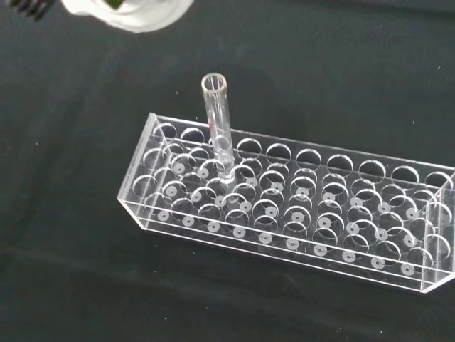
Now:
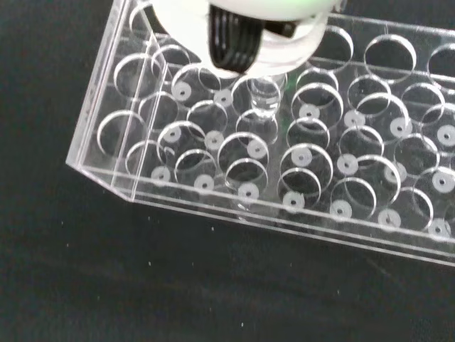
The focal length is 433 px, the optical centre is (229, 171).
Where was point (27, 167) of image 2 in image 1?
[85, 209]
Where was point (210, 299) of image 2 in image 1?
[188, 288]
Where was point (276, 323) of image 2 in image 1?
[225, 303]
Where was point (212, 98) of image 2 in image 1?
[195, 172]
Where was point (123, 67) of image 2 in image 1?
[148, 154]
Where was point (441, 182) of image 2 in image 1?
[324, 223]
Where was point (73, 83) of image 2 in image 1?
[116, 160]
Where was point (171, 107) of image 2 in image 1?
[172, 176]
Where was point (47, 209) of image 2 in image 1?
[95, 233]
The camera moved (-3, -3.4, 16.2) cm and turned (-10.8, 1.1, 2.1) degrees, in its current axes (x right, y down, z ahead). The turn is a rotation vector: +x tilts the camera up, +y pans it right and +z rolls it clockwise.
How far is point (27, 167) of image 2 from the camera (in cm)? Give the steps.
In image 1: (85, 209)
Lens distortion: small
Without the rotation = (85, 209) rotated by (10.8, -1.1, -2.1) degrees = (76, 133)
Parallax in x = 76 − 27 = 49 px
Pixels from centre = 76 − 229 = -153 px
Depth = (focal length × move right − pixels from centre × move ahead) ÷ parallax = (433 × (-3) − (-153) × 16.2) ÷ 49 = (-1299 − (-2478.6)) ÷ 49 = 1179.6 ÷ 49 = 24.1 cm
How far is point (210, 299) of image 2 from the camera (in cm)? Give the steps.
In image 1: (188, 288)
Lens distortion: small
Without the rotation = (188, 288) rotated by (10.8, -1.1, -2.1) degrees = (184, 205)
Parallax in y = 205 − 299 = -94 px
Pixels from centre = 205 − 171 = 34 px
Depth = (focal length × move down − pixels from centre × move ahead) ÷ parallax = (433 × (-3.4) − 34 × 16.2) ÷ (-94) = (-1472.2 − 550.8) ÷ (-94) = -2023 ÷ (-94) = 21.5 cm
